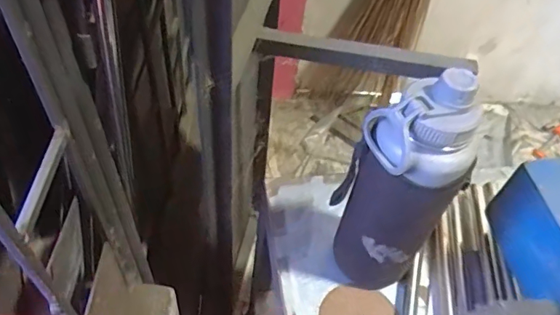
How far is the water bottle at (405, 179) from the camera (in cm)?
48.6
